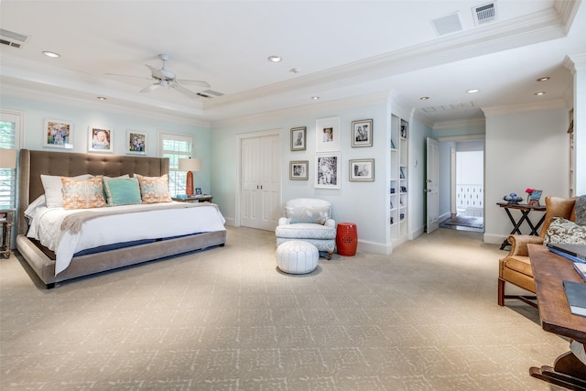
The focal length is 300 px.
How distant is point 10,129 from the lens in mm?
4512

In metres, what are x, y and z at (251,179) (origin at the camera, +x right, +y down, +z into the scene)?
(-0.93, -0.35, 6.68)

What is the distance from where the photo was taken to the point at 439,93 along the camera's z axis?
15.0 feet

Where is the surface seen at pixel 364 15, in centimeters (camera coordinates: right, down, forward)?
(67, -169, 281)

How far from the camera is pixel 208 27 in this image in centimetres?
307

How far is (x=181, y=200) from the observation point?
5.95 m

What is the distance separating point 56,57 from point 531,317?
235 inches

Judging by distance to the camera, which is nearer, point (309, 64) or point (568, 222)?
point (568, 222)

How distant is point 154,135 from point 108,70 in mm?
1993

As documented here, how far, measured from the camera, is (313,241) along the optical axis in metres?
4.32

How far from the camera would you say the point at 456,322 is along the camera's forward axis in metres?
2.46

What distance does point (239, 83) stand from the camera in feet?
16.0

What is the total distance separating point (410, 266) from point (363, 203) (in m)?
1.26

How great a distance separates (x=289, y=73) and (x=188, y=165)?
3053 millimetres

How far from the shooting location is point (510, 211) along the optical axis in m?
5.36

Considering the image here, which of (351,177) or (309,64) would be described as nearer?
(309,64)

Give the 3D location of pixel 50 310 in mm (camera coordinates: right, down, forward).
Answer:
(-2112, 1006, 2609)

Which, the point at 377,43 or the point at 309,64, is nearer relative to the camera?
the point at 377,43

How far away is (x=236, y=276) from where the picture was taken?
141 inches

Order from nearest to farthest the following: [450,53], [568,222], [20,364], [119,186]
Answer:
[20,364]
[568,222]
[450,53]
[119,186]

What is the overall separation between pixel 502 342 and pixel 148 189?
5.12m

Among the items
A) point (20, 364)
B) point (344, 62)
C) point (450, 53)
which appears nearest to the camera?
point (20, 364)

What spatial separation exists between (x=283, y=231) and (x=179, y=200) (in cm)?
264
